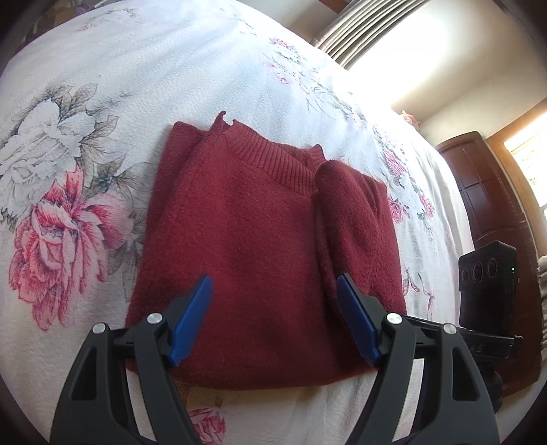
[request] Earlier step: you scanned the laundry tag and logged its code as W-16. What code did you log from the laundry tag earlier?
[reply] The code logged from the laundry tag was W-16.
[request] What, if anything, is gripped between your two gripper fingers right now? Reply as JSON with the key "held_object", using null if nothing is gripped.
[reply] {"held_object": null}
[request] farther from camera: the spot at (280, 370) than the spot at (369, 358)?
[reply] yep
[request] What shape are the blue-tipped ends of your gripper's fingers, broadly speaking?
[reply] Narrow with rounded tips
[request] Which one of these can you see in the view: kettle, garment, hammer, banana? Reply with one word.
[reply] Garment
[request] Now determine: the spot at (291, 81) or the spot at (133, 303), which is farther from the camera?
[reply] spot at (291, 81)
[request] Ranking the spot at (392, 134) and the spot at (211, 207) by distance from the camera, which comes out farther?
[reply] spot at (392, 134)
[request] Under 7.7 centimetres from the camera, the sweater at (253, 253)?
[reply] nope
